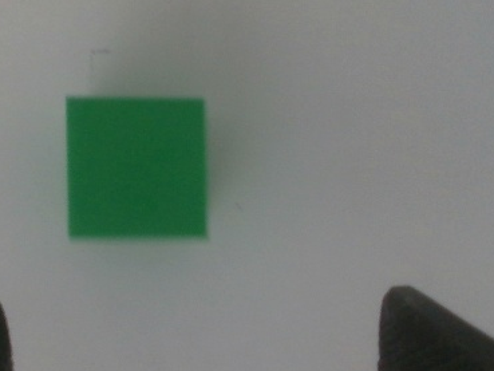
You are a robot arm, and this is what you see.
[request] Can I get the width of the green cube located at (137, 172) (inches)? Answer in JSON.
[reply] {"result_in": 1.9}
[request] Estimate the camera's range to the green cube located at (137, 172). [inches] Answer in JSON.
[reply] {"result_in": 8.4}
